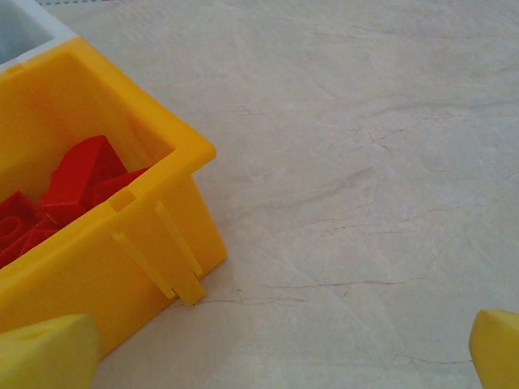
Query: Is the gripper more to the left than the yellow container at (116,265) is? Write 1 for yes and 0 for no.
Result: 0
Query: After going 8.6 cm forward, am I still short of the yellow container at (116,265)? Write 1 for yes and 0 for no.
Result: 0
